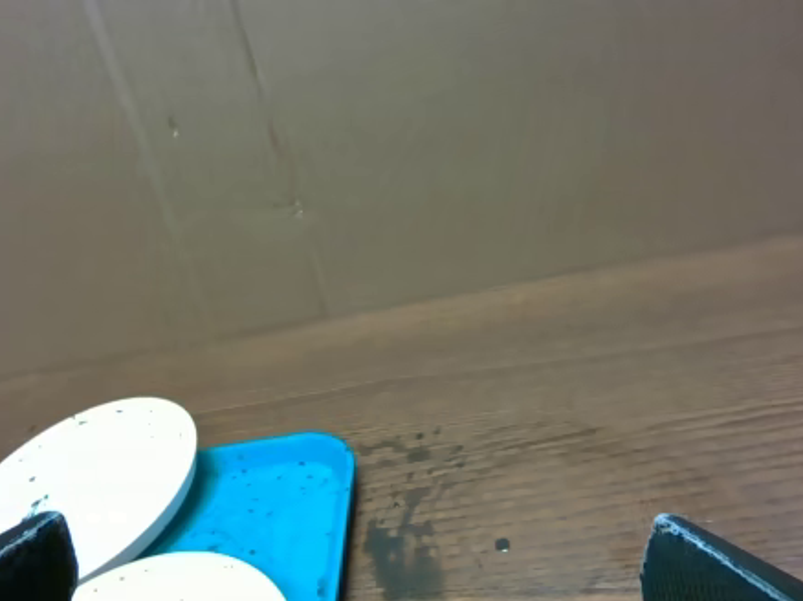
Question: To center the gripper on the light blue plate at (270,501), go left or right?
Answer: left

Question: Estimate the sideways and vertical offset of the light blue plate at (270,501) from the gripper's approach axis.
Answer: left by 5.8 cm and down by 19.7 cm

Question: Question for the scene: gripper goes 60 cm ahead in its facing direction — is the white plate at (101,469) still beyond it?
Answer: no

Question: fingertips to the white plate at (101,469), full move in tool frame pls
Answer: left by 20.0 cm, down by 22.2 cm and forward by 30.1 cm

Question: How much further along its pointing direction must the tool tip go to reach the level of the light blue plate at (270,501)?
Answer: approximately 23.9 cm

